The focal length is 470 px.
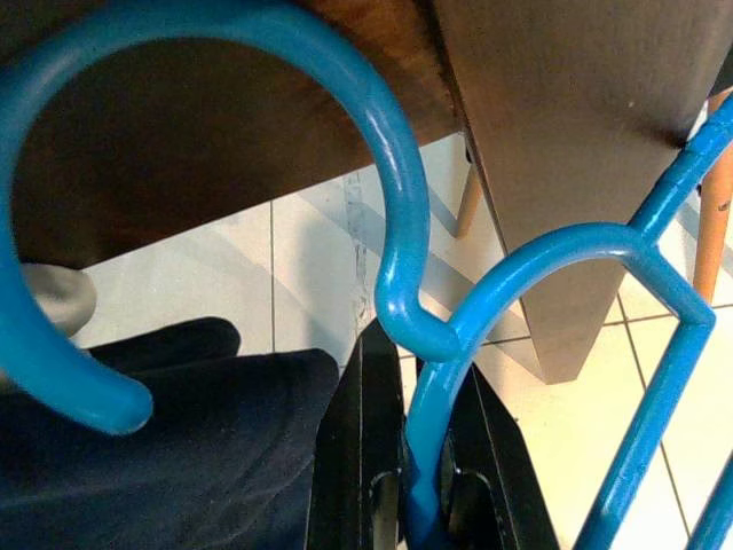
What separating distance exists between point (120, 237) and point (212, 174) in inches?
1.59

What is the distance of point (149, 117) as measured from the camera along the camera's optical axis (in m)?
0.087

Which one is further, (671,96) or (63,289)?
(63,289)

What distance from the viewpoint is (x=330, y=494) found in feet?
0.205

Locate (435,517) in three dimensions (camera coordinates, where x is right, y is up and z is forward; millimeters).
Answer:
(11, -39, 72)

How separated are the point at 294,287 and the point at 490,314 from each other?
93.2 cm

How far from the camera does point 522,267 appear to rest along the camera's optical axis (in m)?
0.072

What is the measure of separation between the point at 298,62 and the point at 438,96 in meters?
0.041

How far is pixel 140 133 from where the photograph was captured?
0.299 feet

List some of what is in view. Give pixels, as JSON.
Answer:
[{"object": "blue plastic hanger", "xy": [522, 287]}]

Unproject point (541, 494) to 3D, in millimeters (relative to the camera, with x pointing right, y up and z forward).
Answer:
(24, -31, 64)

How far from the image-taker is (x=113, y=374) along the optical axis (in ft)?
0.207

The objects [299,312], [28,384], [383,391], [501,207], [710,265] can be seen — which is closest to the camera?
[28,384]

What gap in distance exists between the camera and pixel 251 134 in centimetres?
9.6

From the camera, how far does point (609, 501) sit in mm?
105

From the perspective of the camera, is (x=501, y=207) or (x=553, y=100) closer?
(x=553, y=100)

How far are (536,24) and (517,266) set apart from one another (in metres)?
0.037

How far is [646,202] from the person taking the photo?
0.305 feet
